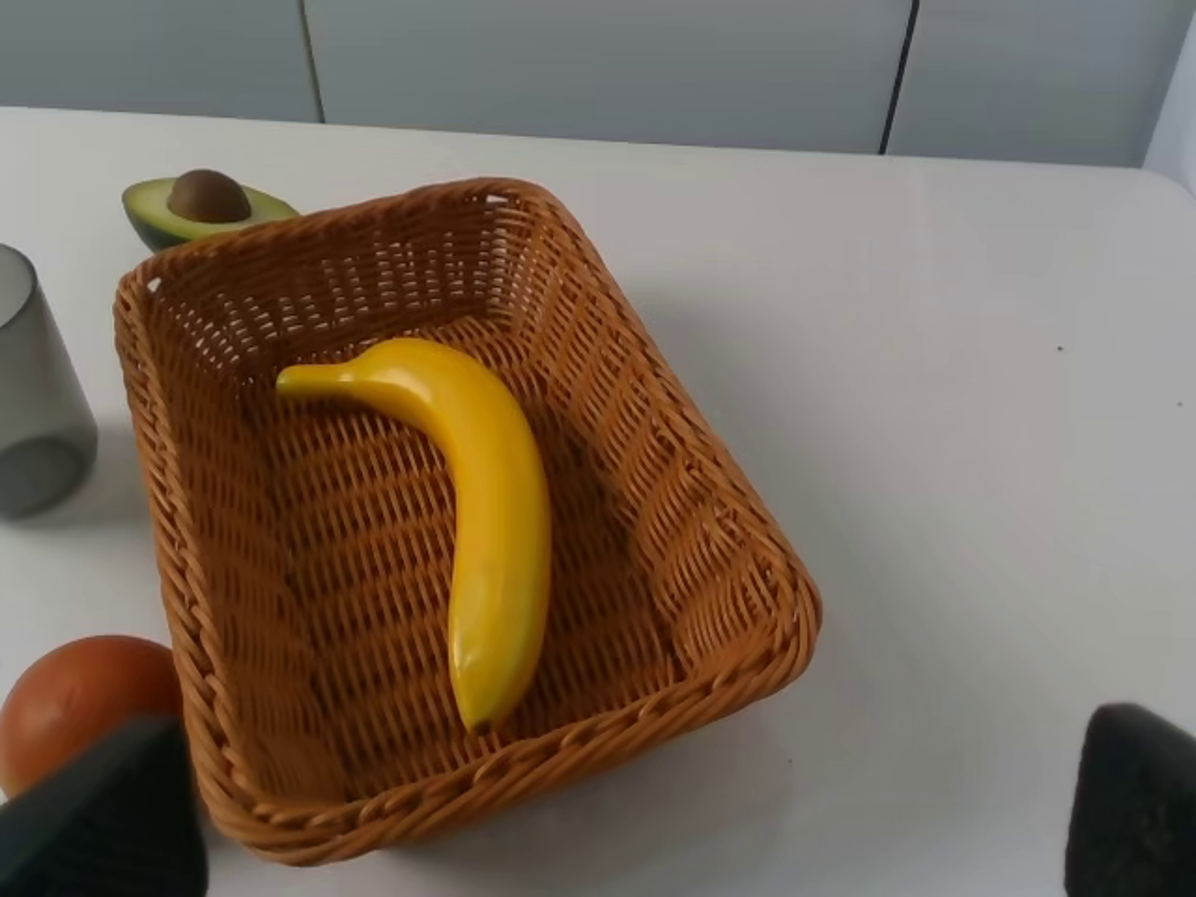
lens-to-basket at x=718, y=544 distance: 41.0 centimeters
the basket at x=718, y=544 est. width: 20.5 centimeters
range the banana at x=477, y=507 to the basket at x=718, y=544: 9.1 centimeters
